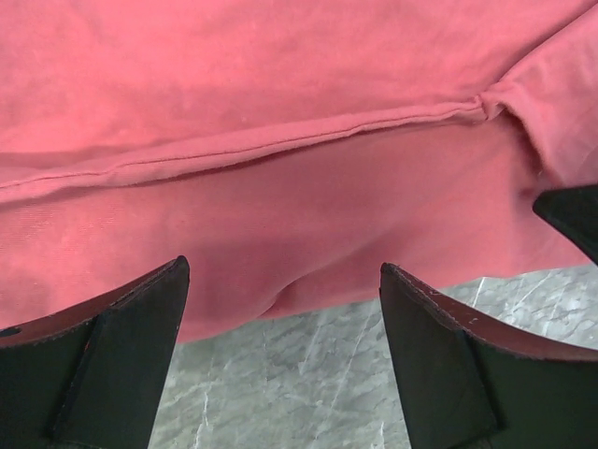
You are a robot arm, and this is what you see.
How far off is pixel 428,262 from whoever took this picture (cm)? Digits only. 22.8
ok so pixel 534,293 and pixel 152,242, which one is further away from the camera in this shot pixel 534,293
I want the one farther from the camera, pixel 201,147 or pixel 575,289. pixel 575,289
what is distance of pixel 412,51 to the camera
In cm, please. Digits only. 20.3
Guess how far pixel 107,380 is from the lens. In cm, please. Digits only. 8.8
Determine the distance from pixel 534,293 to pixel 152,242. In cm, please. Digits only. 25.8
Please determine how far apart pixel 428,262 and pixel 575,289 are. In cm, please. Digits only. 13.7
